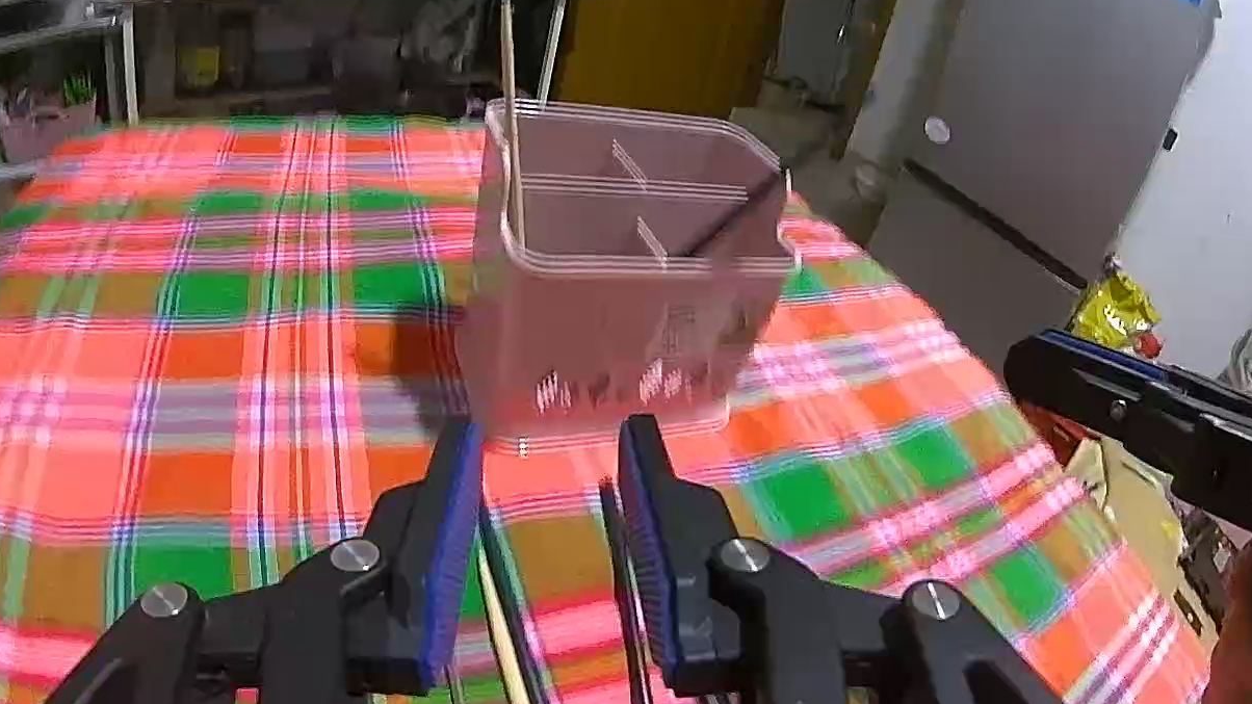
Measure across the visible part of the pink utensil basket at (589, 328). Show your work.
True size ~ 17.1 cm
Opposite edges: (614, 431), (647, 112)
Size in the image = sqrt((647 - 614)**2 + (431 - 112)**2) = 321 px
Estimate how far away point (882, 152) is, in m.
2.904
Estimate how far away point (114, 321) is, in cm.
30.7
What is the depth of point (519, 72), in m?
1.794
